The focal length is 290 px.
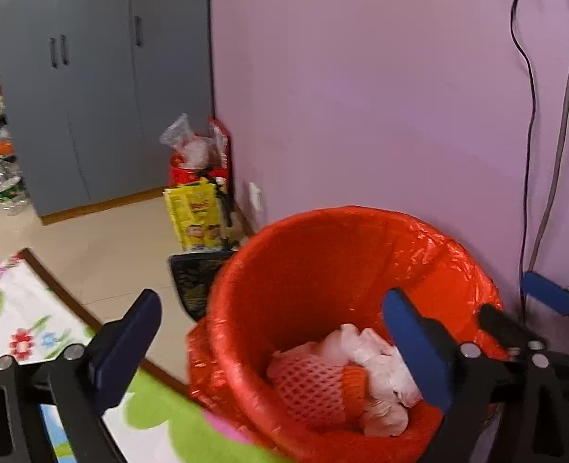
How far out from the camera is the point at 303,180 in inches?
25.86

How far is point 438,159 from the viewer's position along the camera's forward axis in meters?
0.293

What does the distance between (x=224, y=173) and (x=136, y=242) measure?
55.5 centimetres

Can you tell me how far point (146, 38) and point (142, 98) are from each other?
32.4cm

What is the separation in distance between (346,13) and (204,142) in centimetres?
116.9

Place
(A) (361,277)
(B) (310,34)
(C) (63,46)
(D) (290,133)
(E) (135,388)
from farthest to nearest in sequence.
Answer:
(C) (63,46) → (D) (290,133) → (B) (310,34) → (A) (361,277) → (E) (135,388)

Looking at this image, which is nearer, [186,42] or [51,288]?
[51,288]

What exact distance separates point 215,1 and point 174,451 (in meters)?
1.505

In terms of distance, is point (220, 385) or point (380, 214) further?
point (380, 214)

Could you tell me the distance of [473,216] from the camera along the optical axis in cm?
26.6

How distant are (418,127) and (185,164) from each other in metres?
1.239

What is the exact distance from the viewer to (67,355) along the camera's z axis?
0.205 ft

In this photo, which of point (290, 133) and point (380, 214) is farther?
point (290, 133)

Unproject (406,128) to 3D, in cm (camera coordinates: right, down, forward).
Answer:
(15.9, -13.0, 32.7)

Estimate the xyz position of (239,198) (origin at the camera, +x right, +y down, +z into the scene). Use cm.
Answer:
(-21.1, -15.2, 132.4)

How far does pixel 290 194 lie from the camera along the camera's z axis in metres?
0.742

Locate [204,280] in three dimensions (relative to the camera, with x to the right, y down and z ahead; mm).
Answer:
(-132, 82, 455)

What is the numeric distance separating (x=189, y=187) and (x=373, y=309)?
854 mm

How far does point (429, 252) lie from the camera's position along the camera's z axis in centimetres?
28.6

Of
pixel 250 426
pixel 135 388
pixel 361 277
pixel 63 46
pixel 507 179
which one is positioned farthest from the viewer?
pixel 63 46

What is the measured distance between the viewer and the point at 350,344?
325mm

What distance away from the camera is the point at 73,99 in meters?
1.038

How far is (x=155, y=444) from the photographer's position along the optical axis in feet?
0.465
